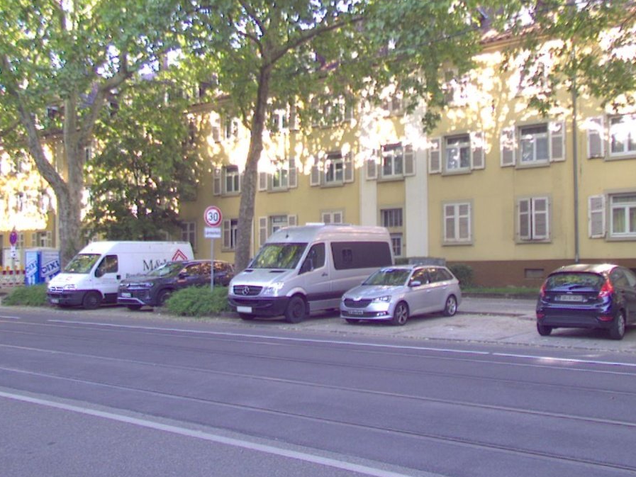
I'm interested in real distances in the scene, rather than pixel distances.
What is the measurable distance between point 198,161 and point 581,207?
2170cm

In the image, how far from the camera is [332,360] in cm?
1049

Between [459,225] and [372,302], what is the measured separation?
548 inches

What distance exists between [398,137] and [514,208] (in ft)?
21.0

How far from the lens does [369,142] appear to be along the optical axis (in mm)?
33047

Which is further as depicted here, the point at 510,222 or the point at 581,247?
the point at 510,222

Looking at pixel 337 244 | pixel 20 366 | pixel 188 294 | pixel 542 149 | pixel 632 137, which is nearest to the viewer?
pixel 20 366

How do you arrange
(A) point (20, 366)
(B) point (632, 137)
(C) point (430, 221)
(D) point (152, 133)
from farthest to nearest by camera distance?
(D) point (152, 133), (C) point (430, 221), (B) point (632, 137), (A) point (20, 366)

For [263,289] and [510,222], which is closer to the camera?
[263,289]

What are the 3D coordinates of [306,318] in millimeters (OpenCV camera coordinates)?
(-300, 2073, 18879)

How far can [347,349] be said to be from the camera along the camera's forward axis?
12.1 metres

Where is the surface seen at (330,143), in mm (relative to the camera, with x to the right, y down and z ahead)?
(624, -4500, 34610)

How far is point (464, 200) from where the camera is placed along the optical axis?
30084 millimetres

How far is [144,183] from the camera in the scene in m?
40.6

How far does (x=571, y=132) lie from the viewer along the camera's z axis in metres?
27.4

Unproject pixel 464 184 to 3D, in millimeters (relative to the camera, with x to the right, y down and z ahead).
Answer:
(6235, -2207, 30065)

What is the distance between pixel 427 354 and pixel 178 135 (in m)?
22.4

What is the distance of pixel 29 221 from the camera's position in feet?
167

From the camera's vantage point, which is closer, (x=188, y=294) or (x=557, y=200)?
(x=188, y=294)

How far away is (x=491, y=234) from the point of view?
29.3m

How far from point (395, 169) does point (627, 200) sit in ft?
33.9

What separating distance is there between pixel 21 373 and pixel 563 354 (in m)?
8.26

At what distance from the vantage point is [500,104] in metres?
29.2
